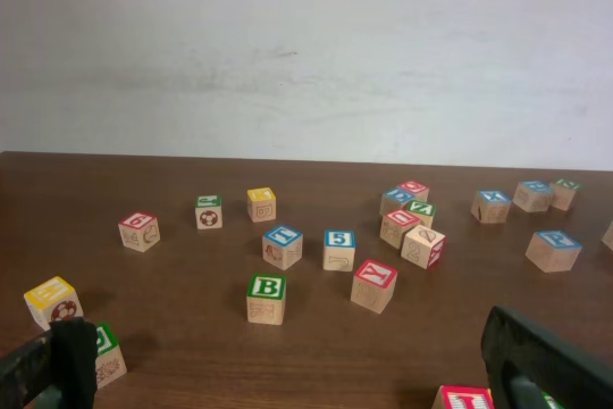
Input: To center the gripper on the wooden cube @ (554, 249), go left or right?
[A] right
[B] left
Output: A
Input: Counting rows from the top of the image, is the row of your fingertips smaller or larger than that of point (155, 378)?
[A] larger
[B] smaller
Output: B
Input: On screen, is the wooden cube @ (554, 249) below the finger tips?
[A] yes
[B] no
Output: B
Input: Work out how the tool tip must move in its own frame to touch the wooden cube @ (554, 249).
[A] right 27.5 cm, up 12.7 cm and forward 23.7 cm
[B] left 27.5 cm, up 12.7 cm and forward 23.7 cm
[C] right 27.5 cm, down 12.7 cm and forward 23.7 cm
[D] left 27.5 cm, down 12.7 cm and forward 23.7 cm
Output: C
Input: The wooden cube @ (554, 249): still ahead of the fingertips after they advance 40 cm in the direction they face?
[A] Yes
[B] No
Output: B
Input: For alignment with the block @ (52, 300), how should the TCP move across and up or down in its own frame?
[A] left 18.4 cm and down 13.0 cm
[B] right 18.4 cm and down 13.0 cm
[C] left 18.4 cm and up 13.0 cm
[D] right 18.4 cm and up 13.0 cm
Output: A
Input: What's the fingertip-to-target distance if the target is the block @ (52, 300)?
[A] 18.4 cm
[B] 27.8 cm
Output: B
